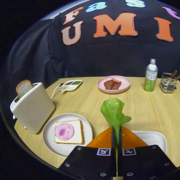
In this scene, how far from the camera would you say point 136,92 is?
392mm

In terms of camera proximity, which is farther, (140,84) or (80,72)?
(80,72)

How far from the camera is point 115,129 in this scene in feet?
0.386

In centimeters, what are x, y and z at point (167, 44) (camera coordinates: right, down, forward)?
(53.2, -43.4, 31.7)

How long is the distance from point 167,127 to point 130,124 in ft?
0.448

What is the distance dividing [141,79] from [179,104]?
14.49 inches

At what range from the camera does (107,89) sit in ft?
1.450

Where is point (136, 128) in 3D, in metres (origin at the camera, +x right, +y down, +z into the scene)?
(0.138, 0.144, 0.202)

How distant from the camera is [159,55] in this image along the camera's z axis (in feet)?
1.356

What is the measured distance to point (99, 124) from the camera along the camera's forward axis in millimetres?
265

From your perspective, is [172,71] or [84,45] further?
[84,45]

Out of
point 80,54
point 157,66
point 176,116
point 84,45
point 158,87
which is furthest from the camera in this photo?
point 80,54

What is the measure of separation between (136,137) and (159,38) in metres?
0.730

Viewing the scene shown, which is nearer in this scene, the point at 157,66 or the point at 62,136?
the point at 62,136

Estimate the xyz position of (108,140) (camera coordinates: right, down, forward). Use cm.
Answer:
(1.9, 7.8, 8.9)

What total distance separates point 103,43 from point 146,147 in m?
0.756

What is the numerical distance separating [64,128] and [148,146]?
25.9 cm

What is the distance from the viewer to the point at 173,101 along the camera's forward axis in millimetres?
239

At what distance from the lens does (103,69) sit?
0.738 meters

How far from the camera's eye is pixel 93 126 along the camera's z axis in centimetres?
26.1

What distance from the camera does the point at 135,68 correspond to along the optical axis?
23.18 inches

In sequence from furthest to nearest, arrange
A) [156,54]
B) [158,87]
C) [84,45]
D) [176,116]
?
[84,45]
[156,54]
[158,87]
[176,116]

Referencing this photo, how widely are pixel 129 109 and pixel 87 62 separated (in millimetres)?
674
